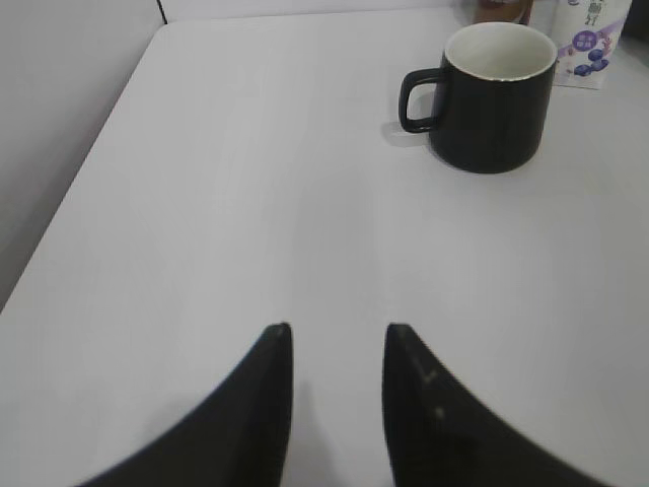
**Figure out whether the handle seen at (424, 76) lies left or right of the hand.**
Looks like right.

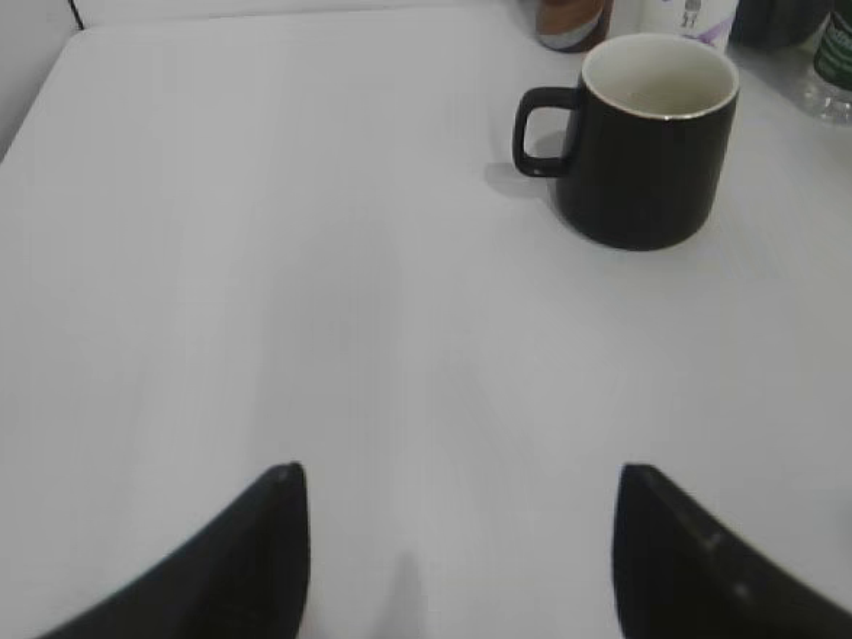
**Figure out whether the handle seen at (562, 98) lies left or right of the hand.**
Looks like right.

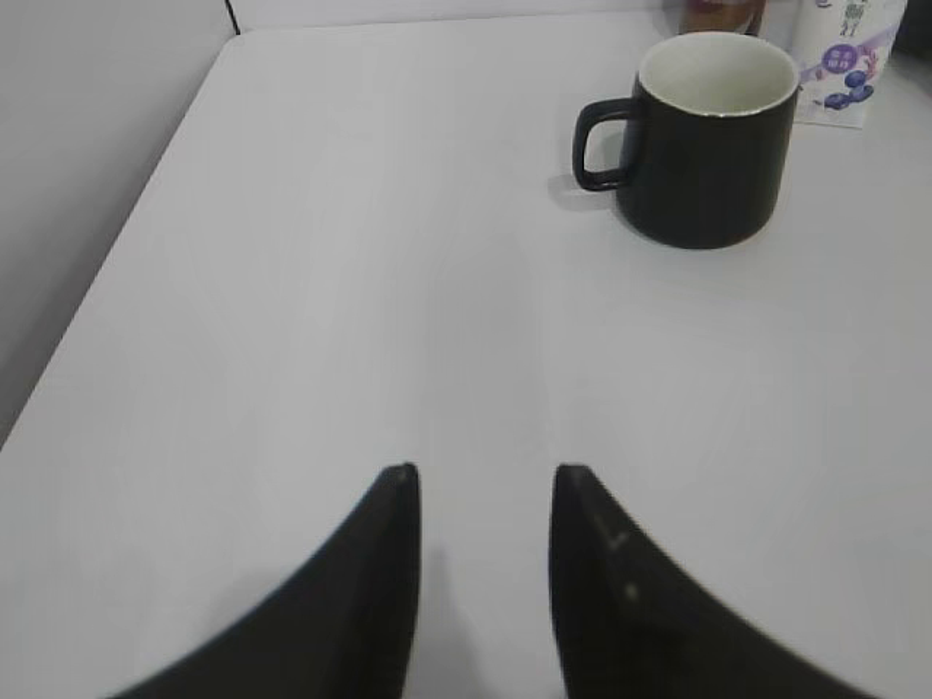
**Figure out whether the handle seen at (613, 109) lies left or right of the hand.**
Looks like right.

